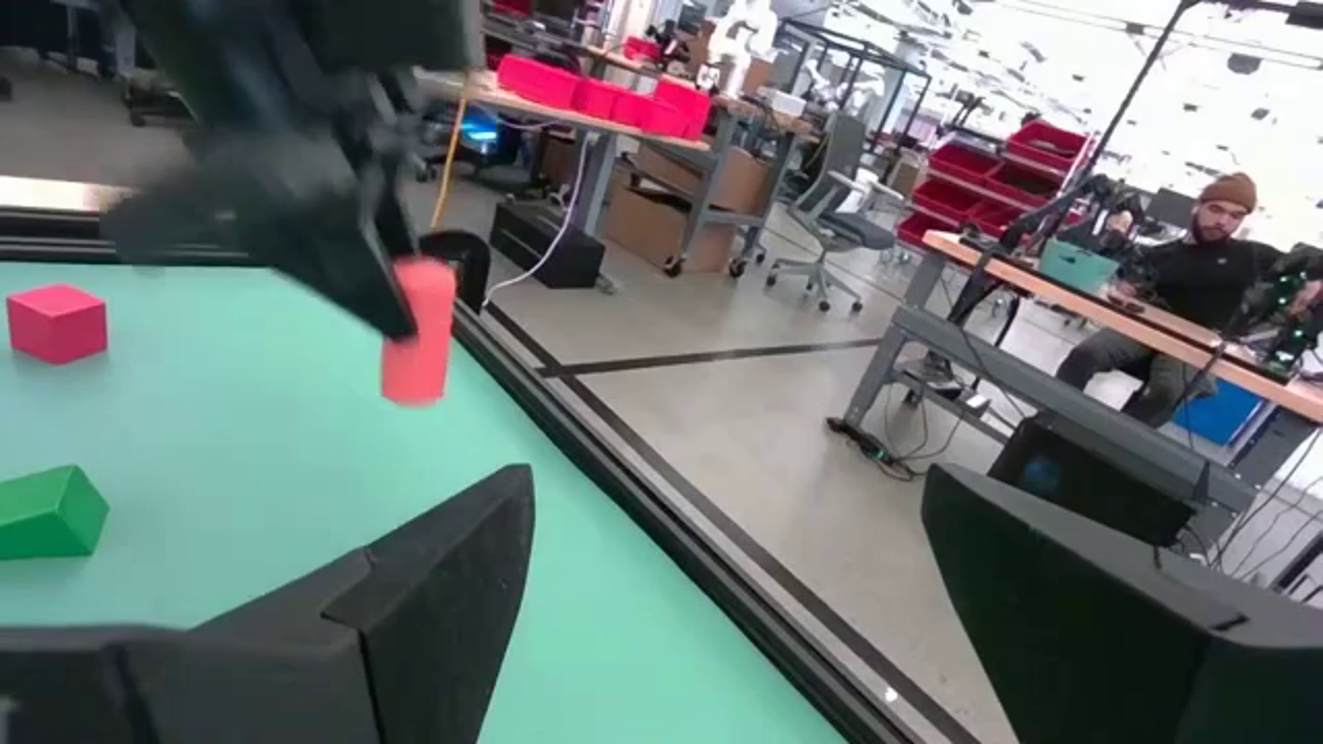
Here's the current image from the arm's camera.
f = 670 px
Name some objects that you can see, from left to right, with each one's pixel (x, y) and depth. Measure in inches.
1. red cube: [50, 323], 12.9 in
2. green block: [52, 513], 9.6 in
3. black computer tower: [521, 232], 117.5 in
4. red storage bin: [552, 87], 96.3 in
5. red storage bin: [592, 98], 99.7 in
6. cardboard box: [648, 224], 139.5 in
7. red storage bin: [658, 118], 107.8 in
8. red storage bin: [693, 104], 111.4 in
9. cardboard box: [745, 182], 138.1 in
10. gray office chair: [815, 211], 146.3 in
11. red storage bin: [939, 197], 196.8 in
12. red storage bin: [970, 166], 192.3 in
13. red storage bin: [1026, 187], 186.1 in
14. computer monitor: [1036, 459], 82.6 in
15. red storage bin: [1038, 141], 181.0 in

